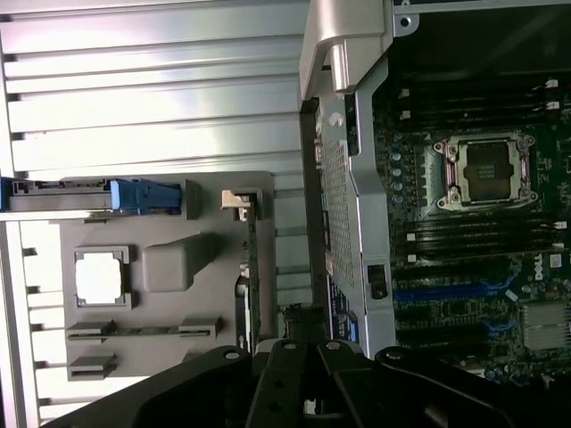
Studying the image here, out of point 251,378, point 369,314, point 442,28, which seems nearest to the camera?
point 251,378

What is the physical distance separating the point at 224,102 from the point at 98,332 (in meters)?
0.26

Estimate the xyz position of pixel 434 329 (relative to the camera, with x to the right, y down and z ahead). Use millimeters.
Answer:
(150, 111, 349)

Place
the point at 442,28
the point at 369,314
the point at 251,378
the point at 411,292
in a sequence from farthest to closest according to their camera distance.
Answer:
the point at 411,292 > the point at 442,28 > the point at 369,314 > the point at 251,378

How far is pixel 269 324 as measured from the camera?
0.36m

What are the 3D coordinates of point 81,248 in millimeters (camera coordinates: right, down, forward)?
(-199, 29, 342)

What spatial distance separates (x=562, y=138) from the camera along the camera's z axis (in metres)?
0.34

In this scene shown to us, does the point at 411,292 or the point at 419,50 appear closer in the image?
the point at 419,50

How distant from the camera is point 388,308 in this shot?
19.7 centimetres

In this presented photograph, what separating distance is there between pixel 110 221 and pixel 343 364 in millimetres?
324

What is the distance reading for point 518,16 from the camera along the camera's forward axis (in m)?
0.21

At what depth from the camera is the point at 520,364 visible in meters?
0.35

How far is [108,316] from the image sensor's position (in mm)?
354

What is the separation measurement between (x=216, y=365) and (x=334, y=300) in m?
0.27

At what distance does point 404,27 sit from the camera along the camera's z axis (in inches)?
7.73

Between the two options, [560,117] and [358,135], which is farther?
[560,117]

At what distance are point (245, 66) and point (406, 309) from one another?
29.4 centimetres

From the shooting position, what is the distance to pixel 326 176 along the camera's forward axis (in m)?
0.31

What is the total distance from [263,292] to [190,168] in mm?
149

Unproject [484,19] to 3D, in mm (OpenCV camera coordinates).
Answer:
(120, -120, 208)

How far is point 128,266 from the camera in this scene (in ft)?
1.17

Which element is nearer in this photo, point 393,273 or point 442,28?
point 442,28

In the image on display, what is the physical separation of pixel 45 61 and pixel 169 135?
0.15m
